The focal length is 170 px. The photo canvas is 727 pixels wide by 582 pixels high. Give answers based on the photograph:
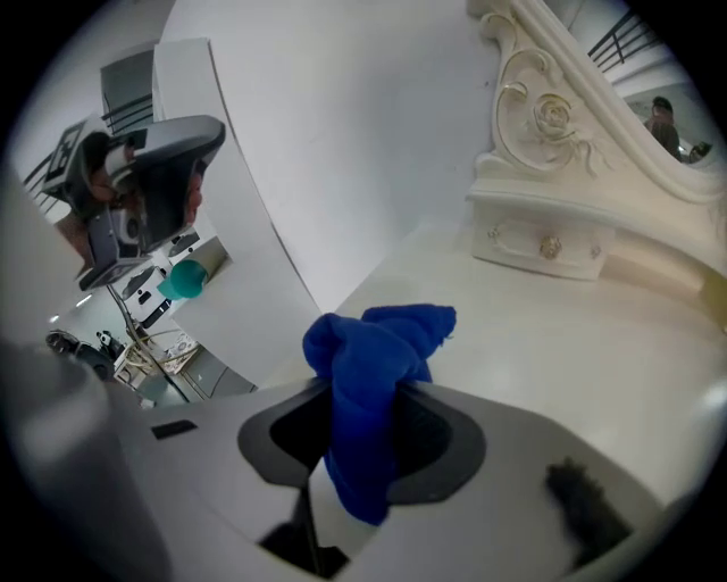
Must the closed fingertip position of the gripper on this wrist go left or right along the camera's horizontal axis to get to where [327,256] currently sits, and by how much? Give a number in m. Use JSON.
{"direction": "left", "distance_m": 0.143}

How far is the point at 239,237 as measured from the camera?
0.629 m

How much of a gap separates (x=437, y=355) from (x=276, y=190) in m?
0.754

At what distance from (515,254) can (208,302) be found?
0.937 meters

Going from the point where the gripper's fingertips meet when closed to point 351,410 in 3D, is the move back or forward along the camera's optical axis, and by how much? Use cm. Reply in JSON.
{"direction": "back", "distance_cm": 2.7}

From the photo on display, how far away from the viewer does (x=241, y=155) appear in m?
0.521

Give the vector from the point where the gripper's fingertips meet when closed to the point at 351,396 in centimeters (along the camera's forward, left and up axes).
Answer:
(-2.6, 0.0, 0.0)

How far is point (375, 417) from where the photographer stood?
0.262 ft

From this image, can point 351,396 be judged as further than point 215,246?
No

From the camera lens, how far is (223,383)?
1.186 metres

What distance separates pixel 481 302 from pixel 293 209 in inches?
26.52

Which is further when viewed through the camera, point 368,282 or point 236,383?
point 236,383

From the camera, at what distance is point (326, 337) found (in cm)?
10.1

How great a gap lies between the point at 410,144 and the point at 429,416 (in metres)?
0.397

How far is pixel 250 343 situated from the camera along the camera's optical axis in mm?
763

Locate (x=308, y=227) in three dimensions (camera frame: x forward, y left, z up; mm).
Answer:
(612, 219, 250)

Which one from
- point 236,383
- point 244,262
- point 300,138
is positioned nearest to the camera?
point 300,138

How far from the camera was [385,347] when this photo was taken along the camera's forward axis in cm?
9.1

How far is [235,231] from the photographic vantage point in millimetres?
611

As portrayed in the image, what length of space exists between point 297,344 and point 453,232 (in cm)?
103.2

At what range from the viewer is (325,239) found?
1.954ft

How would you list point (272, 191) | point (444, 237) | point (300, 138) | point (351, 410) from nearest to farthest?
point (351, 410) < point (444, 237) < point (300, 138) < point (272, 191)

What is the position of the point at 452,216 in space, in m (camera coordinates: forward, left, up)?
(0.311, -0.176, 0.157)

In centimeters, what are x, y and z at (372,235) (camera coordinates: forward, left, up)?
(46.7, -1.7, 16.2)

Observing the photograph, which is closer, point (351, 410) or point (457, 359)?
point (351, 410)

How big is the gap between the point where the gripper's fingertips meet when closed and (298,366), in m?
0.075

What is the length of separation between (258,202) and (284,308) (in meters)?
0.553
